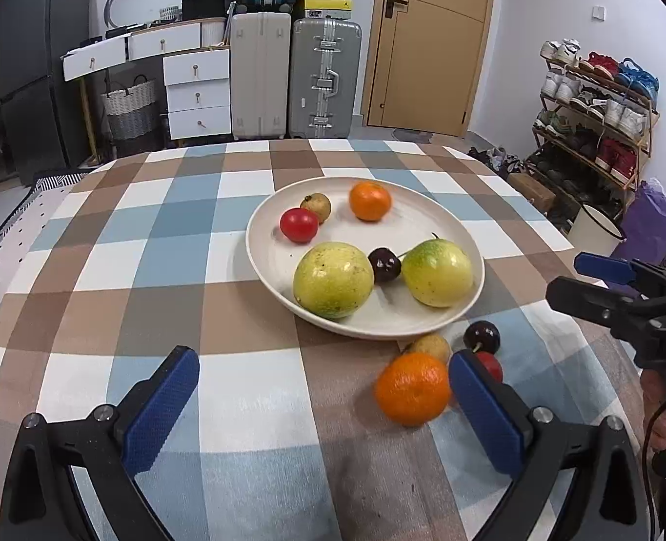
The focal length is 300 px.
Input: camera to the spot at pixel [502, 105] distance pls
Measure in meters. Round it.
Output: 2.16 m
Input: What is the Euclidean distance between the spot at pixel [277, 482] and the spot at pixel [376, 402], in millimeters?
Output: 86 mm
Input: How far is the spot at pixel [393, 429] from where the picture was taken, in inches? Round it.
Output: 7 in
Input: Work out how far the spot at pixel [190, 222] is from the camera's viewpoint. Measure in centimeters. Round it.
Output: 31 cm
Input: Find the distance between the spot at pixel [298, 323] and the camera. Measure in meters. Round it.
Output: 0.23 m
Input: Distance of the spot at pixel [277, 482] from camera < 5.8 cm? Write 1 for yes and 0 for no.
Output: 0
